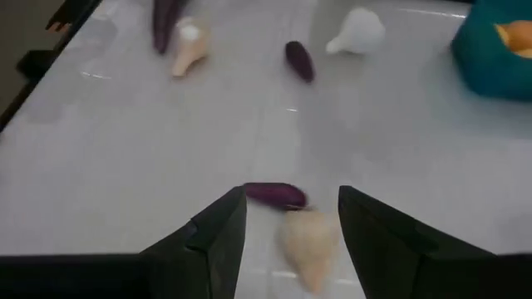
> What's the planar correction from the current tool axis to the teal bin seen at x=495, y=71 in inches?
right by 9.9 inches; up by 1.3 inches
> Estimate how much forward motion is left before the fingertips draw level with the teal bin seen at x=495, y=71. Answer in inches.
9.0 inches
